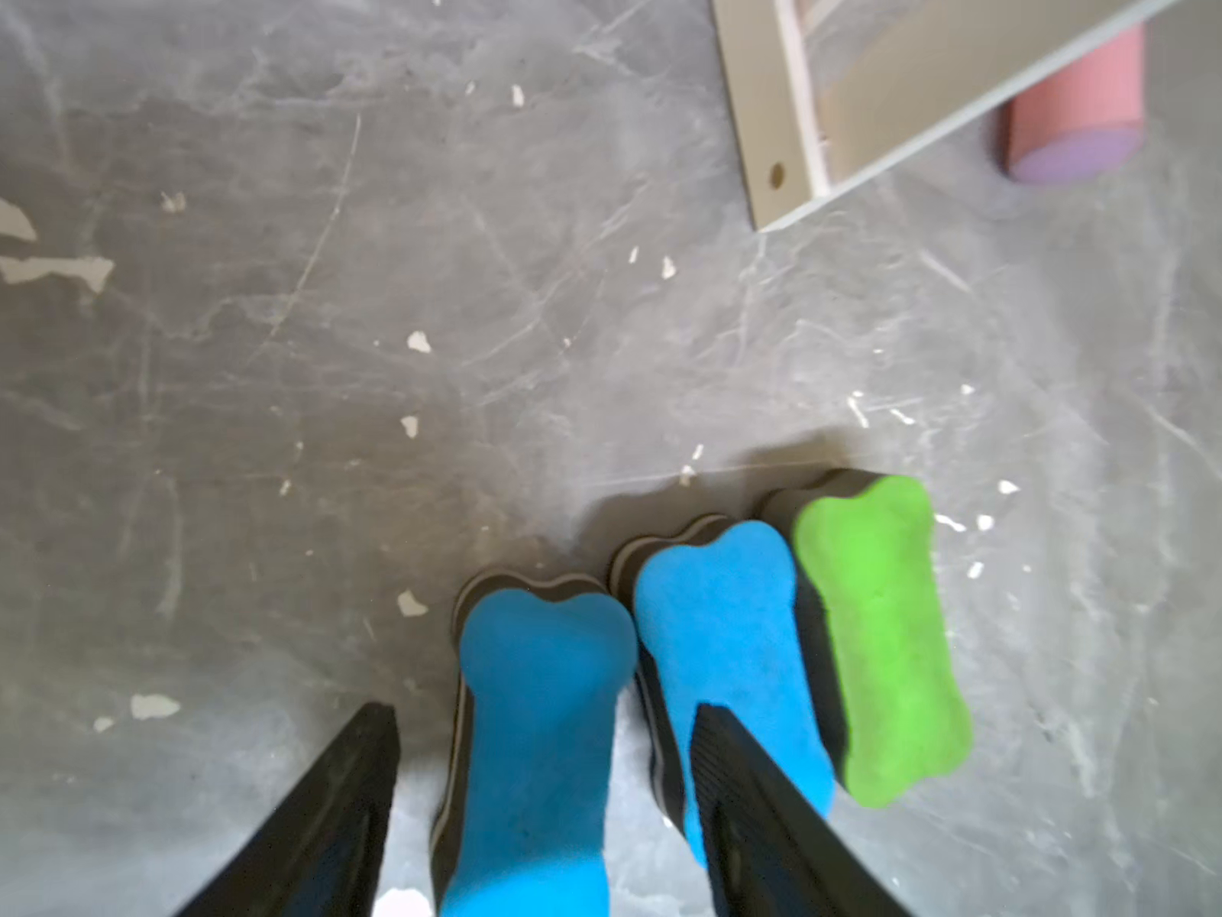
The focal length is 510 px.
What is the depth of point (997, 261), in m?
0.153
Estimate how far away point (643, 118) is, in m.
0.129
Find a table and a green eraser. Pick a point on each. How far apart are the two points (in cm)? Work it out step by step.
Table: at (195, 358), depth ≈ 10.8 cm
Green eraser: at (878, 627), depth ≈ 11.9 cm
Gap in the image plane ≈ 16.3 cm
Depth gap = 11.9 - 10.8 = 1.1 cm
Distance = √(gap in the image plane² + depth gap²) = √(16.3² + 1.1²) = 16.3 cm
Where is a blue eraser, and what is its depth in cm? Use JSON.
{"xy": [544, 635], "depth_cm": 10.4}
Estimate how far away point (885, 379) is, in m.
0.145
